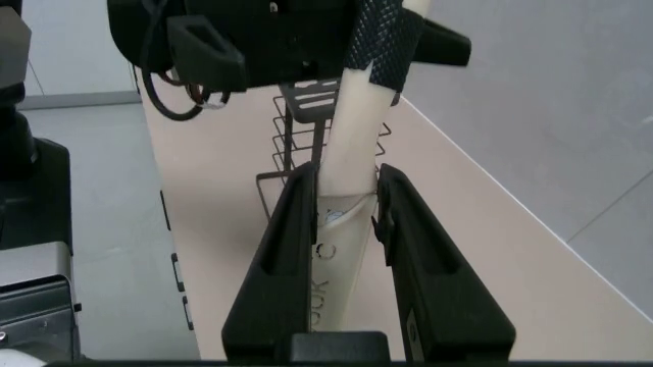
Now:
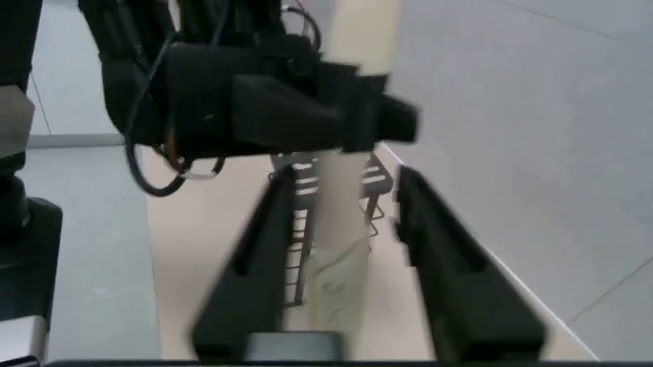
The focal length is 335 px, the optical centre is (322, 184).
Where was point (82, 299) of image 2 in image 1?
[96, 256]
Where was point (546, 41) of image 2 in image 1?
out of view
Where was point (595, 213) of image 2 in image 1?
[599, 131]
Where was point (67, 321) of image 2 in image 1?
[85, 276]
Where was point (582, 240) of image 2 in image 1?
[584, 159]
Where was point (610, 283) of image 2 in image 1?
[611, 199]
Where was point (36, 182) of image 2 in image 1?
hidden
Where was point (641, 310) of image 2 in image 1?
[639, 220]
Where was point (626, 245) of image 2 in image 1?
[629, 158]
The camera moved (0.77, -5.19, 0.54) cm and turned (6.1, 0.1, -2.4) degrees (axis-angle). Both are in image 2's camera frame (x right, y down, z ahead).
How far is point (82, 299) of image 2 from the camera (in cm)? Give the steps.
In image 1: (96, 256)
Lens distortion: small
Without the rotation = (96, 256) rotated by (-6.1, -0.1, 2.4) degrees = (85, 284)
Shift in y = 284 - 299 = -15 px
Pixels from centre = 284 - 184 = 100 px
Depth = (focal length · move down - pixels from centre · move ahead) / shift = (335 · (-5.19) - 100 · 0.54) / (-15) = (-1738.65 - 54) / (-15) = -1792.65 / (-15) = 119.5 cm
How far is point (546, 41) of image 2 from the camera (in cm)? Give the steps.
In image 1: out of view, so can't triangulate
Depth ≈ 51.9 cm
